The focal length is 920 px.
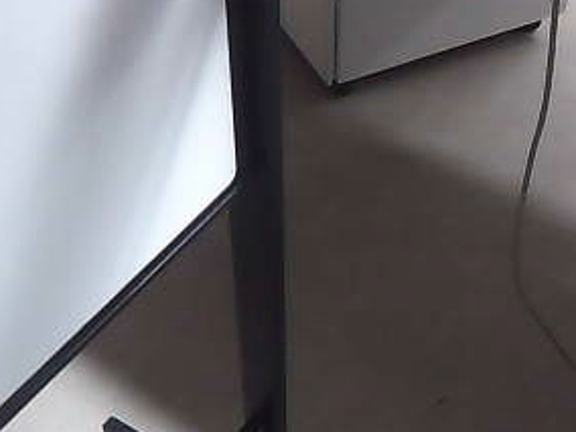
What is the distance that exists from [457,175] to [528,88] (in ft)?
0.982

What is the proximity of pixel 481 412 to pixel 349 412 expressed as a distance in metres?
0.189

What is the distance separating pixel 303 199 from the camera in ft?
5.446

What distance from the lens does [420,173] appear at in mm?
1698

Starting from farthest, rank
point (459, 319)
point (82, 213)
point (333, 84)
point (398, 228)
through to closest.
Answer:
point (333, 84) → point (398, 228) → point (459, 319) → point (82, 213)

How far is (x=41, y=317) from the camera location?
52.9cm

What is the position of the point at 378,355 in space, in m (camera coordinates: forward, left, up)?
(1.400, -0.138, -0.214)

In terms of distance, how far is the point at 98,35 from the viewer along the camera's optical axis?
1.592ft

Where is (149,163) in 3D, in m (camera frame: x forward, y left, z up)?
(0.568, 0.085, 0.032)

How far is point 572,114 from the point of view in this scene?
180.6 cm

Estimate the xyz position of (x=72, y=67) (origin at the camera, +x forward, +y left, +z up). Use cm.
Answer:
(47.6, 11.0, 7.5)

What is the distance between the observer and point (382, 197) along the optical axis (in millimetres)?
1656

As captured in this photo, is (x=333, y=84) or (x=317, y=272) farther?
(x=333, y=84)

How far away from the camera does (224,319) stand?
4.792 feet

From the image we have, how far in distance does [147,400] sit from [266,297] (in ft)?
2.062

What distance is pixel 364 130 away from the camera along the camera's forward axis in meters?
1.790

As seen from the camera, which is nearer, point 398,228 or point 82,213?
point 82,213

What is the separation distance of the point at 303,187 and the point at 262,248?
0.947 metres

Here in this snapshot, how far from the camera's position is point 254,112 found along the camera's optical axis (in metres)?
0.646

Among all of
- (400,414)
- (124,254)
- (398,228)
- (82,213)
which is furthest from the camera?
(398,228)

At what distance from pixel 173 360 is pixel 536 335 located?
560 mm

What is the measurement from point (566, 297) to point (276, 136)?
0.940 metres

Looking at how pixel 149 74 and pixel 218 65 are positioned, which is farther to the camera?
pixel 218 65
